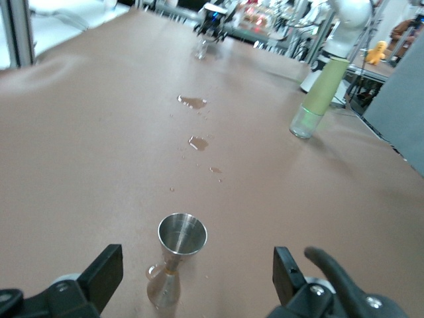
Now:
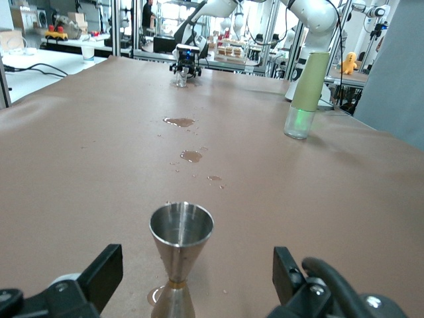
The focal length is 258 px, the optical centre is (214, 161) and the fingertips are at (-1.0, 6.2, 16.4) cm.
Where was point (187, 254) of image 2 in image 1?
[183, 258]
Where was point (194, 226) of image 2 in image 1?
[192, 233]
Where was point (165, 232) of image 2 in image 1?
[168, 233]
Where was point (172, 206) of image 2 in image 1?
[177, 215]
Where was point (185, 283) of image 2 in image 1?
[177, 271]
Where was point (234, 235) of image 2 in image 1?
[223, 228]
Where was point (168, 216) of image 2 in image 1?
[173, 222]
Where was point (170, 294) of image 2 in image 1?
[164, 276]
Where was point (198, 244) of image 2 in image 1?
[193, 253]
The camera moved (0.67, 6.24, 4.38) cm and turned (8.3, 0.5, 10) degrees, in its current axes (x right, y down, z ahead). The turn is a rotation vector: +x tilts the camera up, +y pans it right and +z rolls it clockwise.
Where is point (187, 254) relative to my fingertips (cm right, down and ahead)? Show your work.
In image 1: (183, 258)
Lens distortion: small
With the camera's turn undone = (183, 258) rotated by (-8.3, -0.5, -10) degrees = (200, 308)
Parallax in y = 308 - 254 = 54 px
Pixels from centre = 308 - 161 = 147 px
Depth = (focal length × move down - pixels from centre × move ahead) / parallax = (258 × 6.24 - 147 × 4.38) / 54 = (1609.92 - 643.86) / 54 = 966.06 / 54 = 17.9 cm
Right of the camera = (x - centre x) × depth / focal length = (187 - 214) × 17.9 / 258 = -1.9 cm
Down from the camera = (y - centre y) × depth / focal length = (254 - 161) × 17.9 / 258 = 6.5 cm
Offset = (right, down, depth) - fingertips = (-1.9, 6.5, 17.9) - (-1.0, 6.2, 16.4) = (-0.9, 0.3, 1.5) cm
Is that point where the fingertips would close? maybe
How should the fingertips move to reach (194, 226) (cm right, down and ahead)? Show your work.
In image 1: (192, 233)
Lens distortion: small
With the camera's turn undone = (192, 233) rotated by (-8.3, -0.5, -10) degrees = (205, 278)
Parallax in y = 278 - 226 = 52 px
Pixels from centre = 278 - 161 = 117 px
Depth = (focal length × move down - pixels from centre × move ahead) / parallax = (258 × 6.24 - 117 × 4.38) / 52 = (1609.92 - 512.46) / 52 = 1097.46 / 52 = 21.1 cm
Right of the camera = (x - centre x) × depth / focal length = (194 - 214) × 21.1 / 258 = -1.6 cm
Down from the camera = (y - centre y) × depth / focal length = (226 - 161) × 21.1 / 258 = 5.3 cm
Offset = (right, down, depth) - fingertips = (-1.6, 5.3, 21.1) - (-1.0, 6.2, 16.4) = (-0.6, -0.9, 4.7) cm
Is that point where the fingertips would close? no
